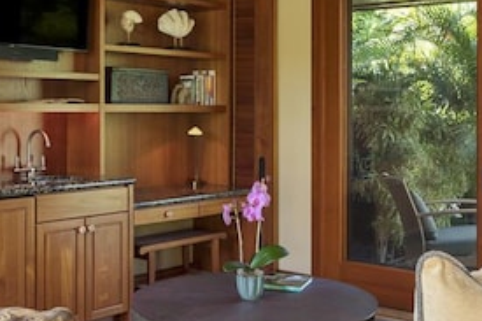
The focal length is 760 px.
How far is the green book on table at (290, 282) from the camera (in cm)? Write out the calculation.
Endpoints: (264, 279), (310, 283)
Physical size ≈ 21.9 cm
Size in the image = √((310 − 264)² + (283 − 279)²) = 46 px
Depth = focal length × physical size ÷ size in the image = 760 × 21.9 ÷ 46 = 361.8 cm
